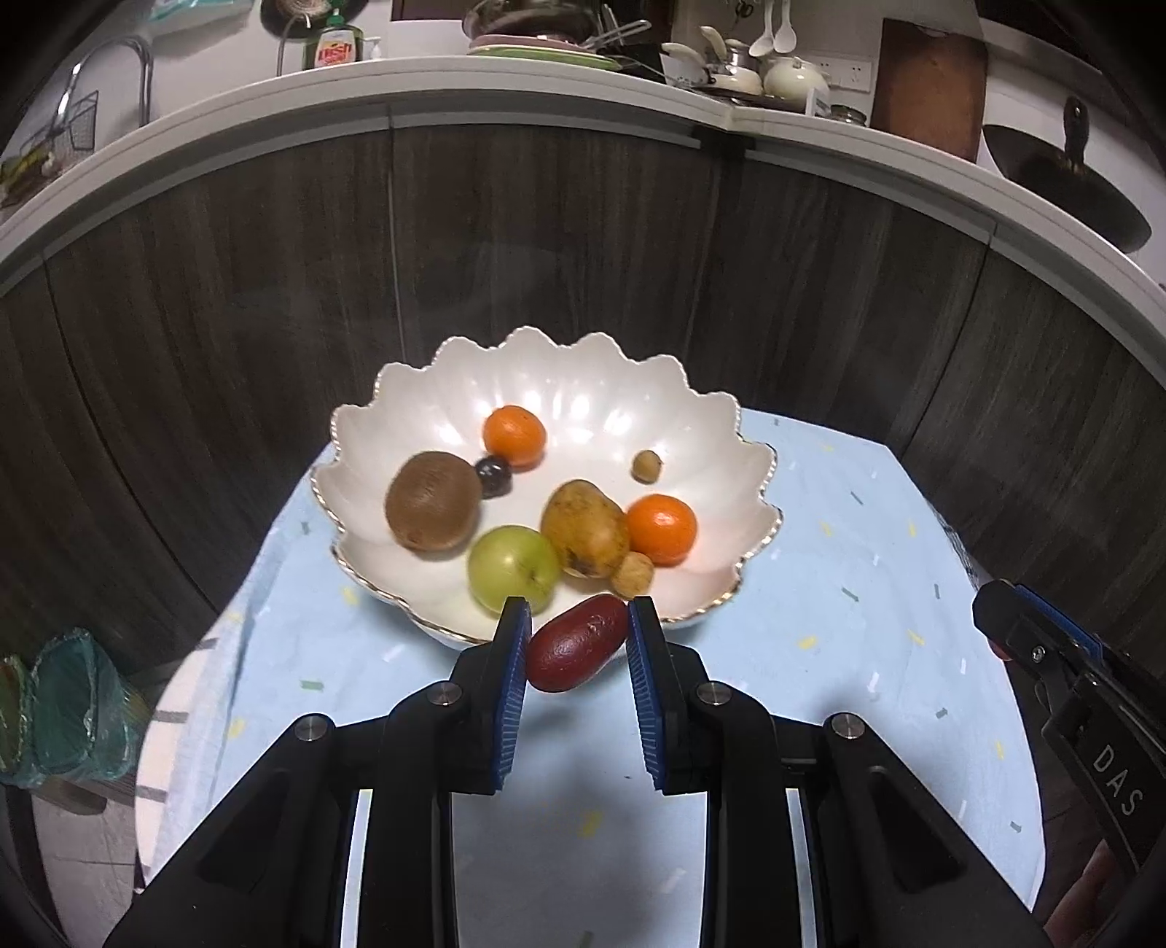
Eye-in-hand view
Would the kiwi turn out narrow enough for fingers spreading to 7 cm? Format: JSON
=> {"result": true}
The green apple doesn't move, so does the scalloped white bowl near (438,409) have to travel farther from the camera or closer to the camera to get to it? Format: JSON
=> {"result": "closer"}
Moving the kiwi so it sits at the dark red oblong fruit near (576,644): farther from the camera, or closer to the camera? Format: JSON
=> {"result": "closer"}
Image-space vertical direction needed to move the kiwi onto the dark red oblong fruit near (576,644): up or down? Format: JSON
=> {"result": "down"}
